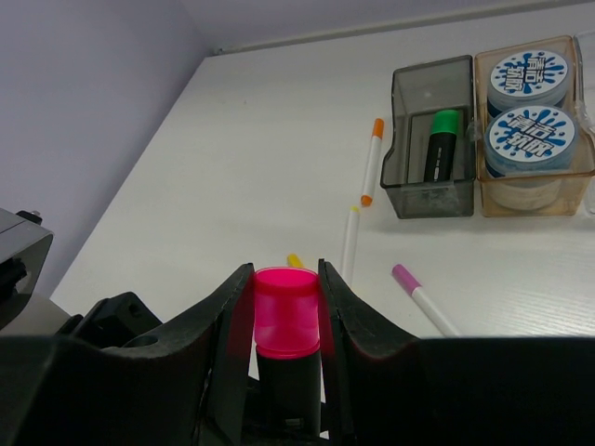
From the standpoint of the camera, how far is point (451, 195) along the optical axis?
32.3cm

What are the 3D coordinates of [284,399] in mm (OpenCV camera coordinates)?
(-7, 78, 165)

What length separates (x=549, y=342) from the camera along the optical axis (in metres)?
0.034

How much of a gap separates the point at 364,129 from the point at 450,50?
15.5 cm

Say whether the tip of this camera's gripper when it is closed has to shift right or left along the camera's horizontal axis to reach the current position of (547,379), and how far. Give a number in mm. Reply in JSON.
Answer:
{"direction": "right", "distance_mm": 27}

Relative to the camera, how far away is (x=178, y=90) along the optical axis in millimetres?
725

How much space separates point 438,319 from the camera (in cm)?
31.1

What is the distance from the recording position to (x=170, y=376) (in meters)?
0.048

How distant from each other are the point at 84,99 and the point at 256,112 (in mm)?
276

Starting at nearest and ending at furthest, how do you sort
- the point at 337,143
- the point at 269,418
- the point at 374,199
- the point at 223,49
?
the point at 269,418, the point at 374,199, the point at 337,143, the point at 223,49

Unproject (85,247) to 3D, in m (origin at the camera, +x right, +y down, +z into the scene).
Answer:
(-0.344, 0.035, 0.585)

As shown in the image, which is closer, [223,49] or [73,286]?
[73,286]

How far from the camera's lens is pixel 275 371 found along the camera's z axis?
0.517 ft

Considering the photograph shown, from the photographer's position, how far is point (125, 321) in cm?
16.3

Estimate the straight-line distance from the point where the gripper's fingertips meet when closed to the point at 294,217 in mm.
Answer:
292

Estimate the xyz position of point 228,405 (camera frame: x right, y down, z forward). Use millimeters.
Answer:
(-16, 42, 85)

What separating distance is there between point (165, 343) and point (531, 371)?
63mm

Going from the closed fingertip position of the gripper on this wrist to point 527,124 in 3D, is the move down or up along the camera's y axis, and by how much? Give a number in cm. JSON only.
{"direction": "up", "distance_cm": 10.2}

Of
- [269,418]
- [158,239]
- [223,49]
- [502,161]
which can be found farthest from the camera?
[223,49]

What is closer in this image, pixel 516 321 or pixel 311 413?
pixel 311 413

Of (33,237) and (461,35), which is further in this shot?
(461,35)

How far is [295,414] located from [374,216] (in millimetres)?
261

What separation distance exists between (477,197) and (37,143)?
1.949 feet

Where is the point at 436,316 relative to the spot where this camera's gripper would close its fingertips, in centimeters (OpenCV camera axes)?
(12.2, 5.8, 16.4)

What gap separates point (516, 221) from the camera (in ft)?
1.089

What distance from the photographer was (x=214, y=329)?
0.273 feet

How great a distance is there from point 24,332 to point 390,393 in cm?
16.2
